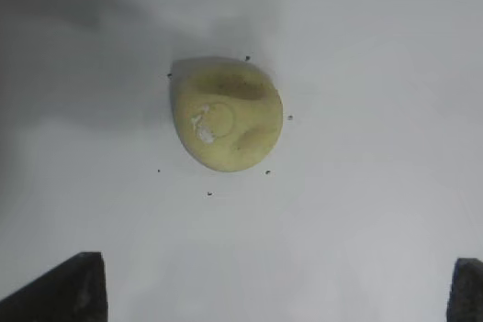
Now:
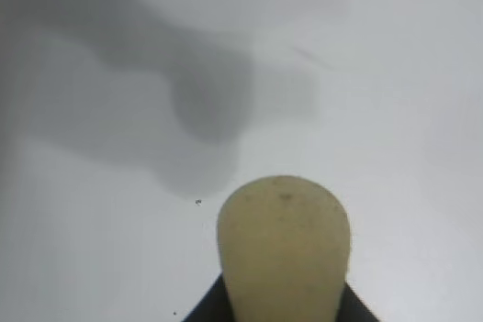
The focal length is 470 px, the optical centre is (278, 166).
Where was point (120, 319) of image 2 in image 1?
[108, 188]
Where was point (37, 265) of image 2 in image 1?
[32, 146]
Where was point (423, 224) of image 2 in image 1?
[363, 86]
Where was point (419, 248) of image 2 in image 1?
[361, 107]
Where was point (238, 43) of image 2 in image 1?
out of view
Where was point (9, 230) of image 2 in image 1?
[6, 117]
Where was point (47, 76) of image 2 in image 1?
out of view
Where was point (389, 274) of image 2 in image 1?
[337, 133]
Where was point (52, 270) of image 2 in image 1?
[46, 149]
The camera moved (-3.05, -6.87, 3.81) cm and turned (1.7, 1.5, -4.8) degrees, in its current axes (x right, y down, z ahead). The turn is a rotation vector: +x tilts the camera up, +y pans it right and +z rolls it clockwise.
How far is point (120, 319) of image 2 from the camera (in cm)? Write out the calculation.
In image 1: (108, 188)
Lens distortion: small
Corrected for the turn = (108, 188) rotated by (-1.7, -1.5, 4.8) degrees = (92, 187)
Disparity in y = 187 − 319 = -132 px
Pixels from centre = 187 − 166 = 21 px
Depth = (focal length × move down − pixels from centre × move ahead) ÷ disparity = (470 × (-6.87) − 21 × 3.81) ÷ (-132) = (-3228.9 − 80.01) ÷ (-132) = -3308.91 ÷ (-132) = 25.1 cm
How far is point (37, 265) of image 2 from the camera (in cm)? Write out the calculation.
In image 1: (32, 146)
Lens distortion: small
Corrected for the turn = (32, 146) rotated by (-1.7, -1.5, 4.8) degrees = (18, 138)
Disparity in y = 138 − 265 = -127 px
Pixels from centre = 138 − 166 = -28 px
Depth = (focal length × move down − pixels from centre × move ahead) ÷ disparity = (470 × (-6.87) − (-28) × 3.81) ÷ (-127) = (-3228.9 − (-106.68)) ÷ (-127) = -3122.22 ÷ (-127) = 24.6 cm
